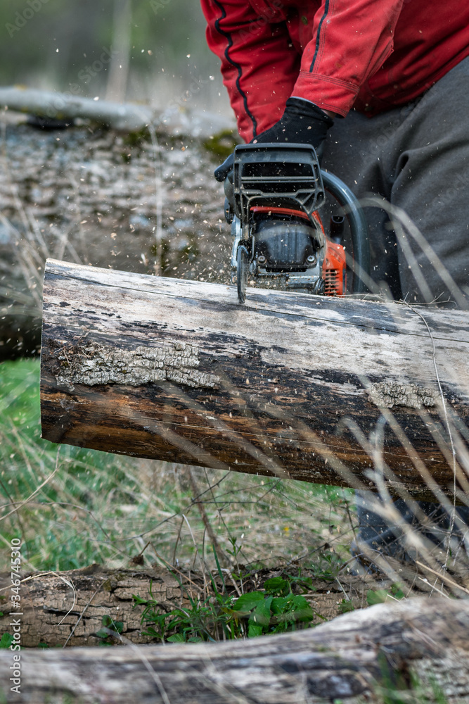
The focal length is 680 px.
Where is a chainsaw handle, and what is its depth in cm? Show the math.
Location: (354, 229)
Edges: (336, 176), (367, 290)
Apparent span = √((367 − 336)² + (290 − 176)²) = 118 px
Actual span ≈ 24.2 cm
Depth = focal length × actual span / apparent span = 680 × 24.2 / 118 = 139.5 cm
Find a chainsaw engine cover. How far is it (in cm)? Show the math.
Location: (285, 243)
Edges: (254, 237), (316, 250)
Apparent span = √((316 − 254)² + (250 − 237)²) = 63 px
Actual span ≈ 11.7 cm
Depth = focal length × actual span / apparent span = 680 × 11.7 / 63 = 126.3 cm
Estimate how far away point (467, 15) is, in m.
1.287
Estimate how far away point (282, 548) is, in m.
1.403
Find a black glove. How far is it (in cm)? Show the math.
Location: (299, 124)
Edges: (252, 140), (331, 117)
Apparent span = √((331 − 252)² + (140 − 117)²) = 82 px
Actual span ≈ 14.7 cm
Depth = focal length × actual span / apparent span = 680 × 14.7 / 82 = 121.9 cm
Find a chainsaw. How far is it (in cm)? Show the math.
Location: (292, 224)
Edges: (236, 146), (343, 294)
Apparent span = √((343 − 236)² + (294 − 146)²) = 183 px
Actual span ≈ 33.8 cm
Depth = focal length × actual span / apparent span = 680 × 33.8 / 183 = 125.6 cm
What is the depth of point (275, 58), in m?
1.467
